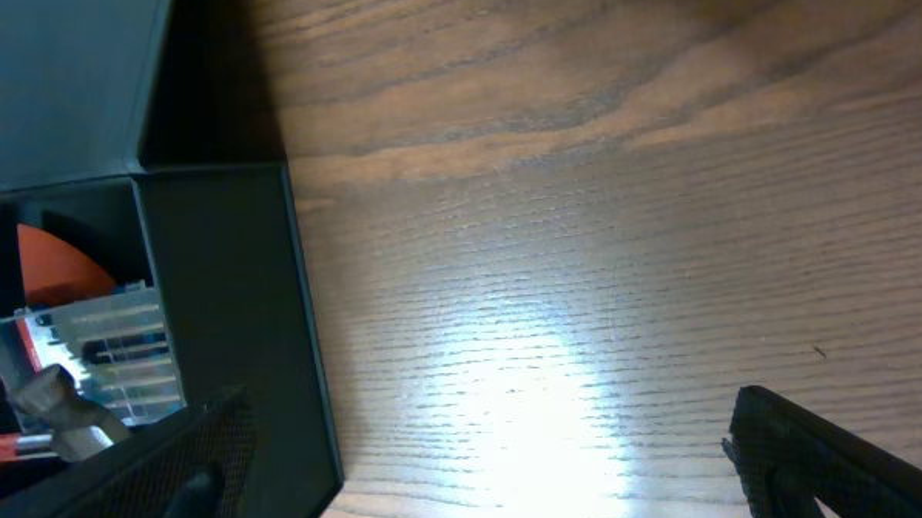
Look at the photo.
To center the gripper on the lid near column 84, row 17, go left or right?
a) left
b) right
a) left

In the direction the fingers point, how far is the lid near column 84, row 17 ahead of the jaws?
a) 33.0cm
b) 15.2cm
b) 15.2cm

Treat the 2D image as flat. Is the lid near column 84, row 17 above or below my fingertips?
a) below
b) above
b) above

